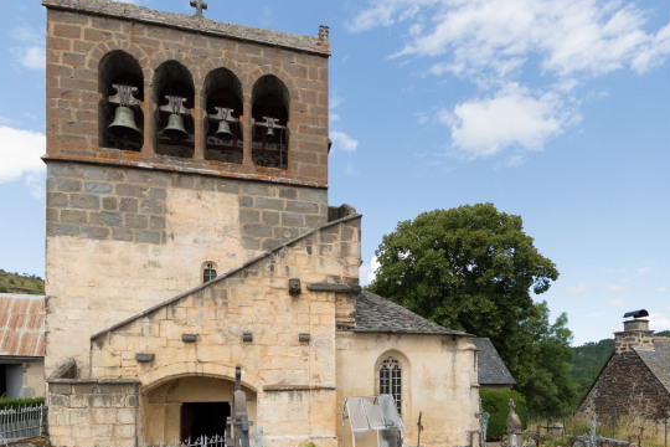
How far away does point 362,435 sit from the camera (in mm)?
11755

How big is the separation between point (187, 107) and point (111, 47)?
2.46 meters

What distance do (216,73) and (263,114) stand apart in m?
1.88

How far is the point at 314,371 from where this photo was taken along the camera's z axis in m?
14.0

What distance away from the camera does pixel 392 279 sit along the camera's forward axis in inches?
1327

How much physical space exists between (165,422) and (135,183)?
6.37 meters

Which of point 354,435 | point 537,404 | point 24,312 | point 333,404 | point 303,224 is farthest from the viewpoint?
point 537,404

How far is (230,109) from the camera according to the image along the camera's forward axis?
16483 mm

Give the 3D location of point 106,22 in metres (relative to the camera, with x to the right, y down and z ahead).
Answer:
(-6.06, -5.33, 15.82)

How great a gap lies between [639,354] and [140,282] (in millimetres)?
20672

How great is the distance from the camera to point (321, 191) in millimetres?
16722

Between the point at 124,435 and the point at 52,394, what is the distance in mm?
1734

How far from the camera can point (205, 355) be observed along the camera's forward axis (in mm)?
13334

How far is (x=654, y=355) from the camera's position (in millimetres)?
23105

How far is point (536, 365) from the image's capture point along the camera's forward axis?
105 feet

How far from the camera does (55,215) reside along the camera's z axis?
14.8 metres

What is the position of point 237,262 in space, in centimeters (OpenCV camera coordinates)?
(-271, 113, 1578)

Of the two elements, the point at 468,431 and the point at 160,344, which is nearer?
the point at 160,344

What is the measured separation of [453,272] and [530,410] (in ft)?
31.4

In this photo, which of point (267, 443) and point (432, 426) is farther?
point (432, 426)

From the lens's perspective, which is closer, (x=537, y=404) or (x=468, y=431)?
(x=468, y=431)

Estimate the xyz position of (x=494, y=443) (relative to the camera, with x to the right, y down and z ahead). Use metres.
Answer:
(6.93, 9.60, 22.53)

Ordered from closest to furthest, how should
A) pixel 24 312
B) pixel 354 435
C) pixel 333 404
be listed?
pixel 354 435 < pixel 333 404 < pixel 24 312
